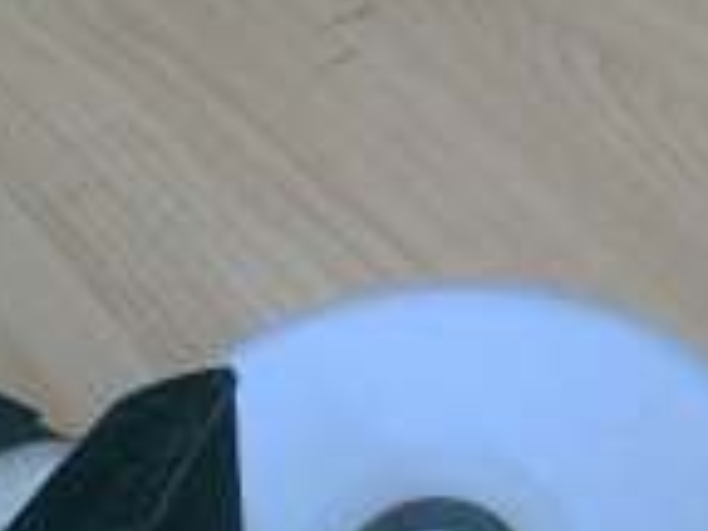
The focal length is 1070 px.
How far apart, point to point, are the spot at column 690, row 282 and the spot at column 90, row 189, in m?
The distance is about 0.190 metres.
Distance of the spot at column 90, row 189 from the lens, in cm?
Roughly 35.5 centimetres.
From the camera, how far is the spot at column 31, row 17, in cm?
About 43.5 centimetres.
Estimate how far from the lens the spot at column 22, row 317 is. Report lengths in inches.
Roughly 12.6 inches.
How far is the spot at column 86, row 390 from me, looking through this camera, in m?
The spot at column 86, row 390 sits about 0.294 metres away.
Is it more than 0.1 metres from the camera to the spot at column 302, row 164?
yes
